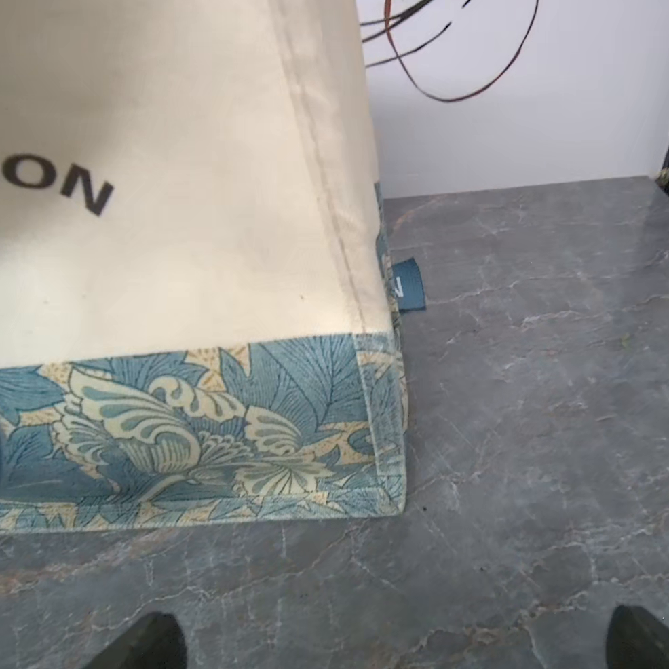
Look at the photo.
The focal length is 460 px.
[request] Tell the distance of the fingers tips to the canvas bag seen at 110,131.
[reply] roughly 131mm
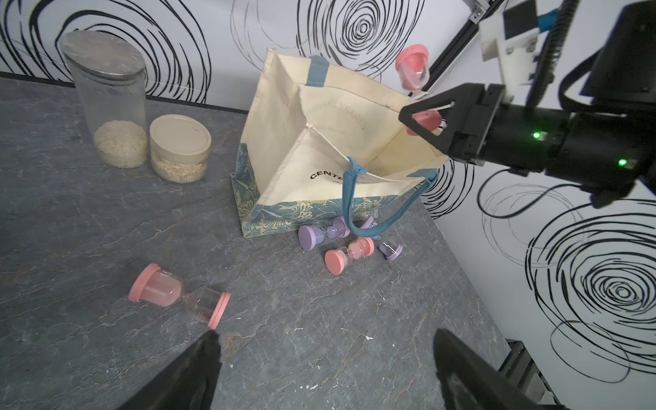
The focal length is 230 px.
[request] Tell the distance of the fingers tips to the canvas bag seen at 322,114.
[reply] roughly 384mm
